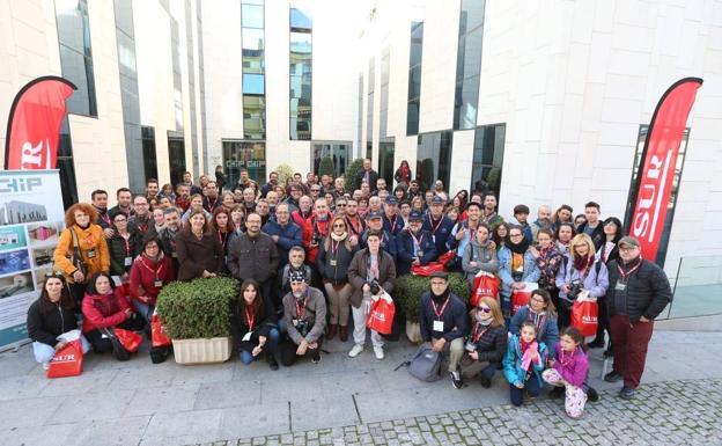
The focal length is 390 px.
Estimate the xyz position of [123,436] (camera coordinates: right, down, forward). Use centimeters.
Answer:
(-243, 218, 402)

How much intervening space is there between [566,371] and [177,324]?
487 cm

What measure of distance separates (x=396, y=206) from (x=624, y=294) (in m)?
3.78

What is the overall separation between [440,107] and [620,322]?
10.1 m

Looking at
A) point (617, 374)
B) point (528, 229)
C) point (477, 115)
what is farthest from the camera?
point (477, 115)

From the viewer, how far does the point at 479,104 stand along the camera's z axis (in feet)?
35.9

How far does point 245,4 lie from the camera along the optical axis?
24.9m

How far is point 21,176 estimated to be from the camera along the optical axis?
5.57 meters

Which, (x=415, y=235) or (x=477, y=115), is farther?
(x=477, y=115)

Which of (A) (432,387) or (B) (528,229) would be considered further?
(B) (528,229)

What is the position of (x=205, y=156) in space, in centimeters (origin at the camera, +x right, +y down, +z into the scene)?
(-989, -419, 2494)

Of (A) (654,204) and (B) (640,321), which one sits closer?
(B) (640,321)

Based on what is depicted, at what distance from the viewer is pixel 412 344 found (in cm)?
611

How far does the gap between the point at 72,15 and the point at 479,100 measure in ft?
34.9

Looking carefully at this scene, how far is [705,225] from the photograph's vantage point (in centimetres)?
1036

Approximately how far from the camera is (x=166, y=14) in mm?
17922

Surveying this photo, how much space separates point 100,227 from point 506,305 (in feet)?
20.7

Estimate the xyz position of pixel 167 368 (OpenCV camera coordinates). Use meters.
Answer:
(-2.61, 1.97, 5.29)

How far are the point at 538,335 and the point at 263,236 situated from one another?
3.89 meters

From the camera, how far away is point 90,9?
10797 mm

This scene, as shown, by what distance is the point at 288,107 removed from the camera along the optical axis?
85.9 ft

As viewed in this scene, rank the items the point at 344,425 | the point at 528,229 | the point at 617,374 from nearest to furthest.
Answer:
the point at 344,425 → the point at 617,374 → the point at 528,229

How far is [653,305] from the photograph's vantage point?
4660mm
